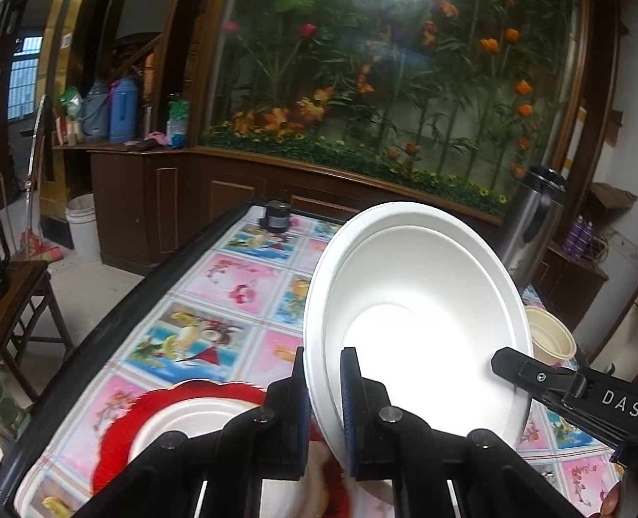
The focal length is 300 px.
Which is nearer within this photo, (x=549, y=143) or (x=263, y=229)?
(x=263, y=229)

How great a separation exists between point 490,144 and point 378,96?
56.9 centimetres

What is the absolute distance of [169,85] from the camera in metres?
1.245

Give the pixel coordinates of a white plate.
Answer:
(211, 428)

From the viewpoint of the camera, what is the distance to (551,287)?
47.05 inches

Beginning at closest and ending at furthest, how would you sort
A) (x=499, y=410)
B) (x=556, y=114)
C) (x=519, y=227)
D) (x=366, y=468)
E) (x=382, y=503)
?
(x=366, y=468), (x=499, y=410), (x=382, y=503), (x=519, y=227), (x=556, y=114)

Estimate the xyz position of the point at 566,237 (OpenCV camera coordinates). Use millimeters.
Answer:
(1242, -131, 1150)

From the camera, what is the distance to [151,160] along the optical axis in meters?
1.219

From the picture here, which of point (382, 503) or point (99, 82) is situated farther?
point (99, 82)

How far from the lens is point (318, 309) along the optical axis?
0.366 ft

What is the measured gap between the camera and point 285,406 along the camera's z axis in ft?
0.267

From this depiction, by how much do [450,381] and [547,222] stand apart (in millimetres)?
493

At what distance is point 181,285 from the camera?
393 mm

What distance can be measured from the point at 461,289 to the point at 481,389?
0.064 m

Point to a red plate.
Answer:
(192,394)

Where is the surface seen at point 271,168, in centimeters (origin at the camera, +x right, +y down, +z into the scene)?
(-21.4, -41.2, 132.5)

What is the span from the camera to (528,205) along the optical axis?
0.477 m

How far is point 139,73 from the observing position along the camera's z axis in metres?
1.258

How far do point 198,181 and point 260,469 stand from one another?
4.973ft
